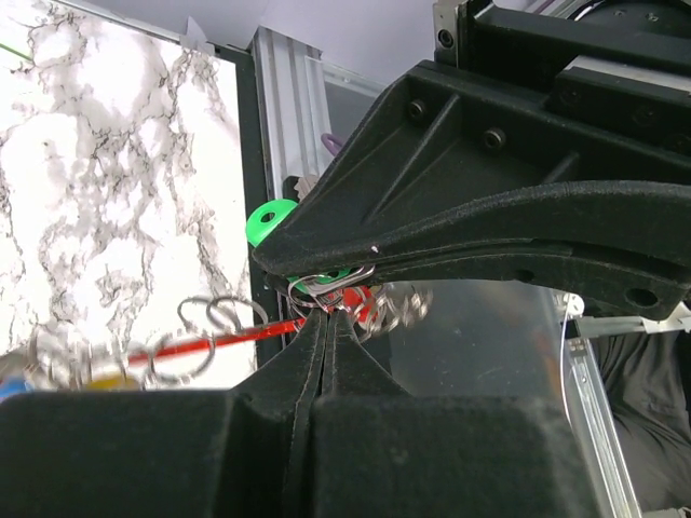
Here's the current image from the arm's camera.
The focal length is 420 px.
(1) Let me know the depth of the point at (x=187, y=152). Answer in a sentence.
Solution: The camera is separated from the point at (x=187, y=152) by 16.7 in.
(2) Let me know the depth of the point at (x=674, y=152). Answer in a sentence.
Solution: The camera is separated from the point at (x=674, y=152) by 3.7 in.
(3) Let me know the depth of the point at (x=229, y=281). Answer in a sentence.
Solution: The camera is separated from the point at (x=229, y=281) by 16.0 in.
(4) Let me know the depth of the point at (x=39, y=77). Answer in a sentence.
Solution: The camera is separated from the point at (x=39, y=77) by 14.4 in.
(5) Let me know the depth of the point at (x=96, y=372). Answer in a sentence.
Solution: The camera is separated from the point at (x=96, y=372) by 12.6 in.
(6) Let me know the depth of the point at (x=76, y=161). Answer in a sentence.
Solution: The camera is separated from the point at (x=76, y=161) by 14.2 in.
